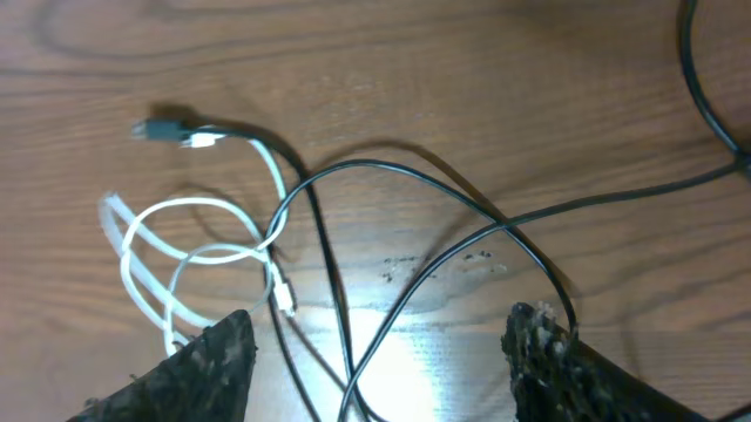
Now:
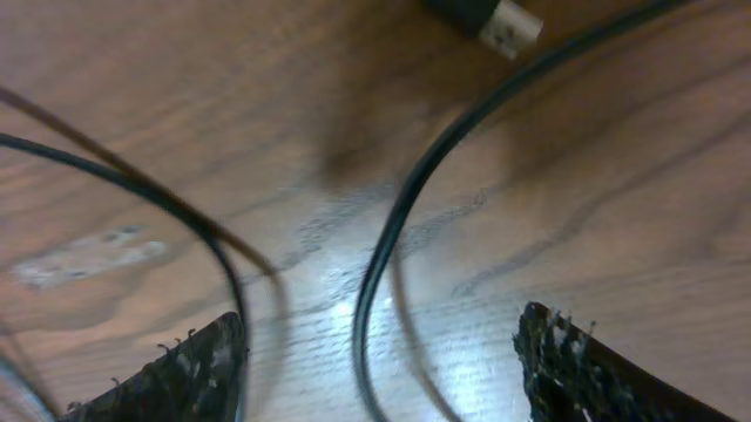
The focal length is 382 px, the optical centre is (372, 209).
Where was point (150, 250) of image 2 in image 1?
[495, 269]
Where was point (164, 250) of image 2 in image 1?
[505, 271]
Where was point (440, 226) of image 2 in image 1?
[698, 286]
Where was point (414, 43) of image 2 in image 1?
[710, 189]
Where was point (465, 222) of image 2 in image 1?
[714, 286]
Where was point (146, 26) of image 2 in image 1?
[552, 148]
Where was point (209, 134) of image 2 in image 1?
[568, 210]
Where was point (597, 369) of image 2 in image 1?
on the gripper
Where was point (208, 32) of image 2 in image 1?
[590, 159]
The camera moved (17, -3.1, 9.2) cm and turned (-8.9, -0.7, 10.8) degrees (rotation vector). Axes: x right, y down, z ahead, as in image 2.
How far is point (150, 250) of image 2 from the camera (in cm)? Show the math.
In image 1: (495, 269)
Lens distortion: small
With the camera's turn undone = (495, 269) rotated by (8.9, 0.7, -10.8) degrees = (503, 185)
Shift in x = 503 - 150 = 353 px
Pixels from centre = 503 - 372 = 131 px
Depth = (focal length * move right - pixels from centre * move ahead) / shift = (382 * 17 - 131 * 9.2) / 353 = (6494 - 1205.2) / 353 = 5288.8 / 353 = 15.0 cm
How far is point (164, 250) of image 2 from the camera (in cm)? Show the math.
In image 1: (505, 271)
Lens distortion: small
With the camera's turn undone = (505, 271) rotated by (8.9, 0.7, -10.8) degrees = (513, 185)
Shift in x = 513 - 164 = 349 px
Pixels from centre = 513 - 372 = 141 px
Depth = (focal length * move right - pixels from centre * move ahead) / shift = (382 * 17 - 141 * 9.2) / 349 = (6494 - 1297.2) / 349 = 5196.8 / 349 = 14.9 cm
